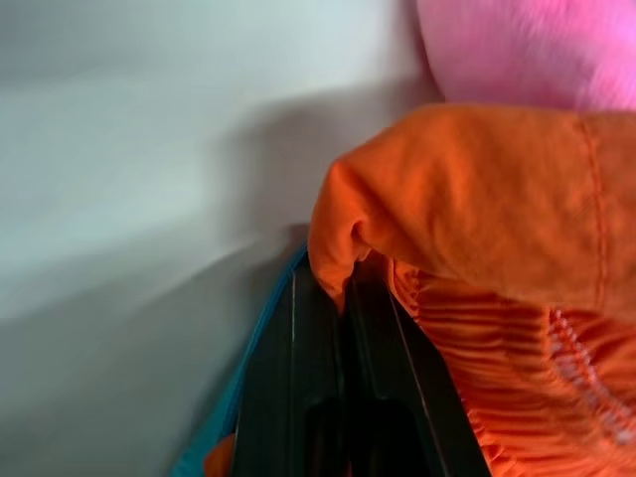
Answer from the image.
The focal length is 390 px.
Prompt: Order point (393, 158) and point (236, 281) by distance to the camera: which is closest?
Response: point (393, 158)

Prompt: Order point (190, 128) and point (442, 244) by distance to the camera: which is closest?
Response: point (442, 244)

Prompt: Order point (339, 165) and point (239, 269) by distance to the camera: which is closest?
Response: point (339, 165)

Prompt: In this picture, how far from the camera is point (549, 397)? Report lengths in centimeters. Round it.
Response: 9 centimeters

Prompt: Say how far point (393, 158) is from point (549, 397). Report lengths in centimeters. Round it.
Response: 7 centimeters

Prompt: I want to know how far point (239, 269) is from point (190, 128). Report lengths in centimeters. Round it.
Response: 4 centimeters

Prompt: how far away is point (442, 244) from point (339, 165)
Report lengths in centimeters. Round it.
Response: 2 centimeters

